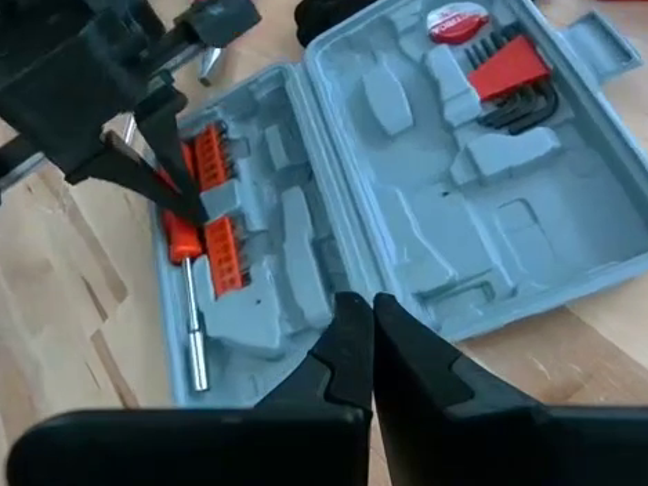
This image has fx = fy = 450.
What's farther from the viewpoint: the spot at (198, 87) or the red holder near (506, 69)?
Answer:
Probably the spot at (198, 87).
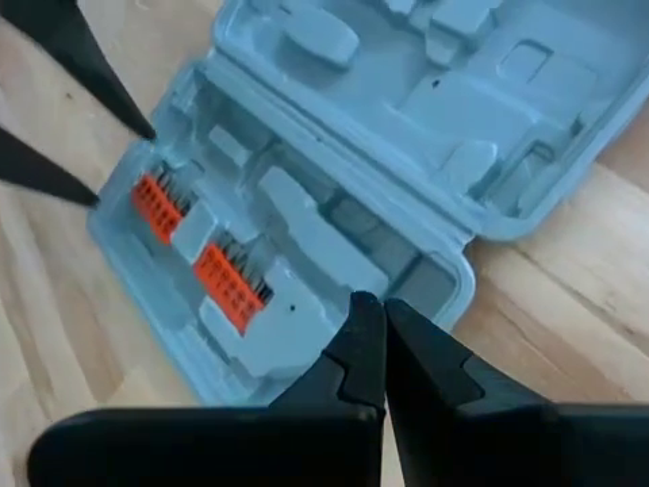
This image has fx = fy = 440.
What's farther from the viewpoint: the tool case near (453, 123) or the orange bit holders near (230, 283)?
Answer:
Probably the orange bit holders.
